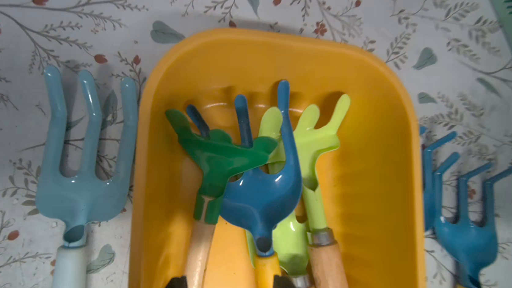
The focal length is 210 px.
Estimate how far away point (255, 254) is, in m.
0.157
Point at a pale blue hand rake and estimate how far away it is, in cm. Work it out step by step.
Location: (79, 199)
Opposite edges: (38, 209), (116, 215)
Size in pixels = √((116 - 38)² + (215 - 209)²) = 78 px
Physical size ≈ 5.2 cm
Distance = focal length · physical size / size in pixels = 210 · 5.2 / 78 = 14.0 cm
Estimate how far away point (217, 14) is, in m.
0.182
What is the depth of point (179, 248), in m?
0.160
